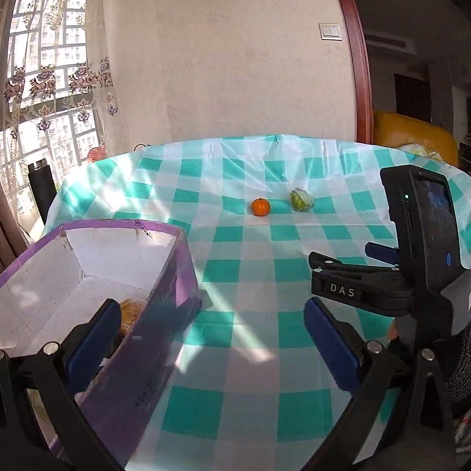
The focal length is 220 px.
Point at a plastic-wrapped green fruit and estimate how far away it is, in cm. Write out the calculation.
Pixel: (301, 200)
Edge pixels: (292, 190), (307, 209)
Size in pixels = √((307 - 292)² + (209 - 190)²) = 24 px
Actual size ≈ 5.5 cm
Distance from the camera = focal length × actual size / size in pixels = 220 × 5.5 / 24 = 50.4 cm
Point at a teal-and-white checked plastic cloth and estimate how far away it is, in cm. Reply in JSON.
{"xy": [251, 396], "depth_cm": 18.5}
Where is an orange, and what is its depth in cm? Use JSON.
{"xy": [261, 207], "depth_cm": 49.3}
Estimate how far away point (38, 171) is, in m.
0.397
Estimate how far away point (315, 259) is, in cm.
21.8
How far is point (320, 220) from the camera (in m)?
0.461
